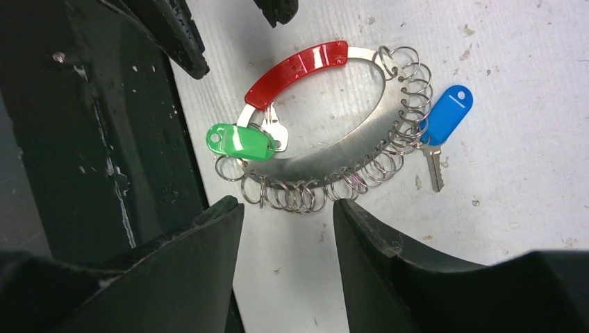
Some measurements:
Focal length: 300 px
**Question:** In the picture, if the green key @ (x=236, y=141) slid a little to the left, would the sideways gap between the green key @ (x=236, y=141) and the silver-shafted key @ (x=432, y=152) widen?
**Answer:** yes

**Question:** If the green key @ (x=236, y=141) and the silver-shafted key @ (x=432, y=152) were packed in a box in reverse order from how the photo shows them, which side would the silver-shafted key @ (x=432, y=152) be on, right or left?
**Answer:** left

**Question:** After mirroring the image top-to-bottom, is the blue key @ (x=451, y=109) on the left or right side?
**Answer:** right

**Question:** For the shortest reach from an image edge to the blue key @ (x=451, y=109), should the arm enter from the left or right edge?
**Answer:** right

